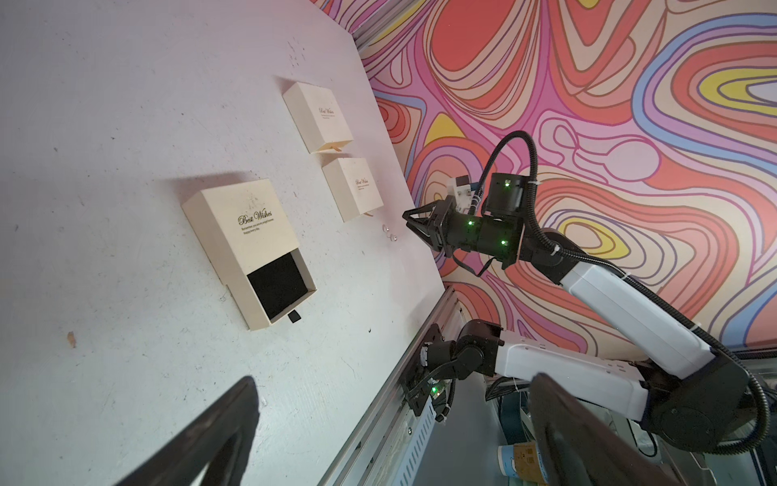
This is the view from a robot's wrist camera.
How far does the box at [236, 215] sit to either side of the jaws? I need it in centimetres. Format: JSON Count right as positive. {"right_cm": -14.4}
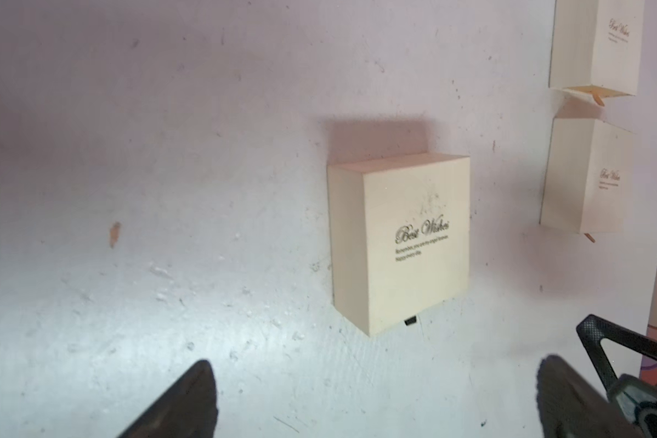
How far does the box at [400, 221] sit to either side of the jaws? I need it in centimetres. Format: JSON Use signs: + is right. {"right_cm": 1.5}
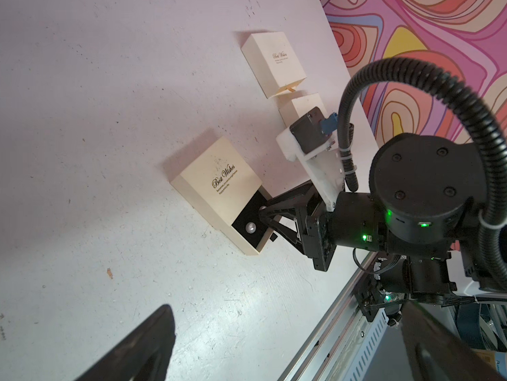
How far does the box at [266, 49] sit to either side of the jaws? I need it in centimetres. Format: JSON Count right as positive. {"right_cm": -3.0}
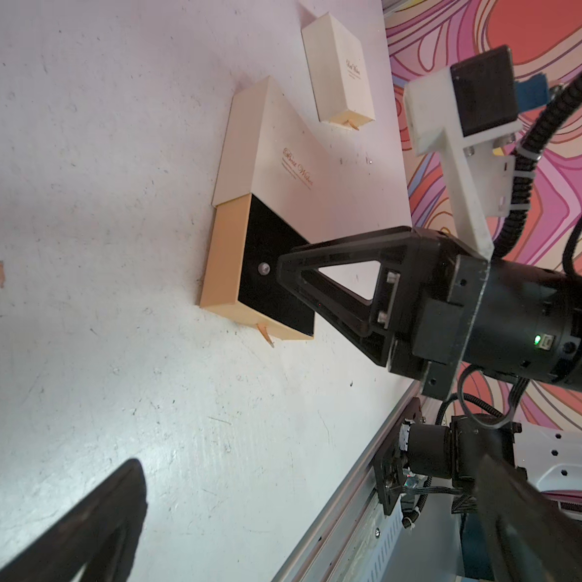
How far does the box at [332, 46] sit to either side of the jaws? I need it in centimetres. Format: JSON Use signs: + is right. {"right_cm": 2.7}
